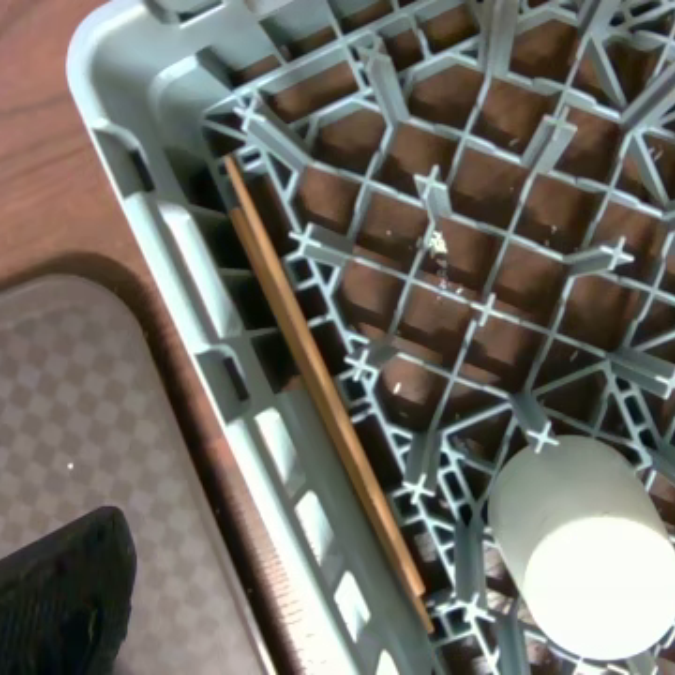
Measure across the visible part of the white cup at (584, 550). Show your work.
Real size ≈ 6.0 cm
Opposite edges: (516, 584), (657, 514)
Apparent size = √((657 - 516)² + (584 - 514)²) = 157 px
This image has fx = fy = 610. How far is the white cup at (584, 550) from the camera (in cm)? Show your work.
Distance = focal length · real size / apparent size = 610 · 6.0 / 157 = 23.3 cm
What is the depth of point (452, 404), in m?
0.322
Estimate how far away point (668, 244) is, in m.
0.302
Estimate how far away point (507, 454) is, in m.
0.313
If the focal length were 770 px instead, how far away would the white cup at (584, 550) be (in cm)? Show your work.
Distance = focal length · real size / apparent size = 770 · 6.0 / 157 = 29.4 cm
